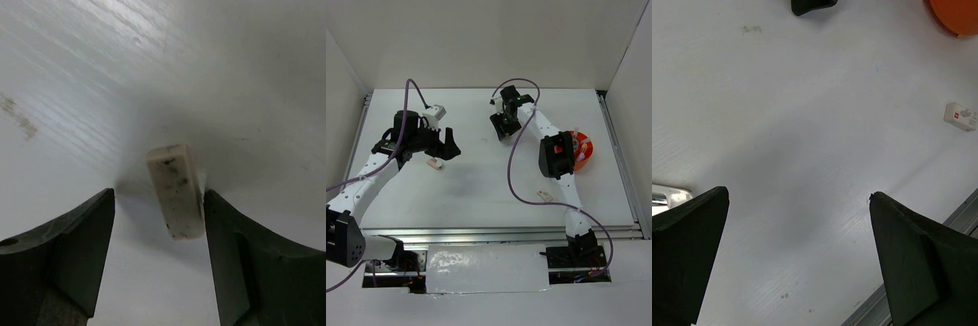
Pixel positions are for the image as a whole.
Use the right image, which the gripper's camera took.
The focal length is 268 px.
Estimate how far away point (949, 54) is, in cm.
44.6
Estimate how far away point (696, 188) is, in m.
0.30
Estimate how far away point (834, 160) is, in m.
0.36
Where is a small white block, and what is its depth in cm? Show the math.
Pixel: (960, 116)
Edges: (945, 109), (976, 125)
Size in pixels = √((976 - 945)² + (125 - 109)²) = 35 px
Physical size ≈ 5.8 cm
Depth = focal length × physical size / size in pixels = 268 × 5.8 / 35 = 44.4 cm
